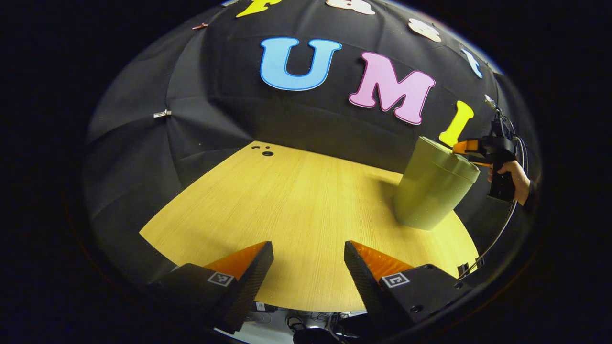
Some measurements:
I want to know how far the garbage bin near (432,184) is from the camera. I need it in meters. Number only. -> 0.321
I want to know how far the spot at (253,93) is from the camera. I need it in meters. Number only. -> 0.565
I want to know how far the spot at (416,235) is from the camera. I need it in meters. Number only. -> 0.376
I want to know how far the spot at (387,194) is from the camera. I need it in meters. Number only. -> 0.562
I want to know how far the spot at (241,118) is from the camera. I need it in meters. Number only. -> 0.660
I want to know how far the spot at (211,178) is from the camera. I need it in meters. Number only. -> 0.458
